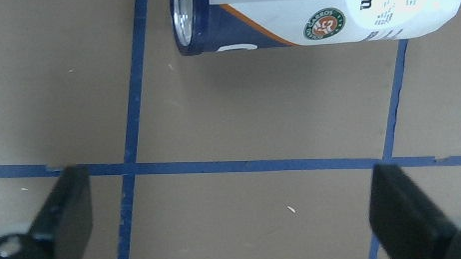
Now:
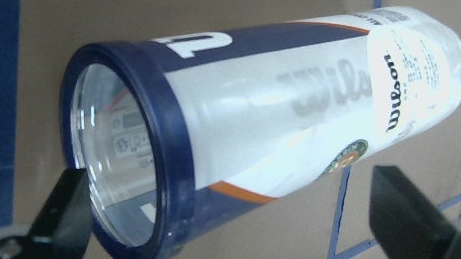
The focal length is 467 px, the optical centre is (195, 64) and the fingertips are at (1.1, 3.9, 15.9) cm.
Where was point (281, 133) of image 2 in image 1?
out of view
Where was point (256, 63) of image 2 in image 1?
out of view
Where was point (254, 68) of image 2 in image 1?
out of view
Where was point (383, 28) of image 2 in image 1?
out of view
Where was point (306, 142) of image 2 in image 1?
out of view
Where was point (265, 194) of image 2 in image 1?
[257, 21]
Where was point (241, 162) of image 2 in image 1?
out of view
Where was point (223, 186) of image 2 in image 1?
[227, 7]
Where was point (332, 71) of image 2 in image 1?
out of view
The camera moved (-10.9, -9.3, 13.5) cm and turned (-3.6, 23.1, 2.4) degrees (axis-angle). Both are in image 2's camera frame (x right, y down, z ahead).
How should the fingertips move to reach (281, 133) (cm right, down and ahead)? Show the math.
Same point in image 1: out of view, so can't triangulate
Depth ≈ 16.3 cm
Right of the camera = (x - centre x) * depth / focal length = (281 - 195) * 16.3 / 467 = 3.0 cm
Down from the camera = (y - centre y) * depth / focal length = (133 - 64) * 16.3 / 467 = 2.4 cm
From the fingertips = (right, down, depth) - fingertips = (3.0, 2.4, 16.3) - (1.1, 3.9, 15.9) = (1.9, -1.5, 0.4) cm
Would the fingertips close on that exact spot? maybe
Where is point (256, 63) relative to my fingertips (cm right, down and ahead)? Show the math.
Same point in image 1: out of view, so can't triangulate
Depth ≈ 16.7 cm
Right of the camera = (x - centre x) * depth / focal length = (256 - 195) * 16.7 / 467 = 2.2 cm
Down from the camera = (y - centre y) * depth / focal length = (63 - 64) * 16.7 / 467 = 0.0 cm
From the fingertips = (right, down, depth) - fingertips = (2.2, 0.0, 16.7) - (1.1, 3.9, 15.9) = (1.1, -3.9, 0.8) cm
Would the fingertips close on that exact spot? no
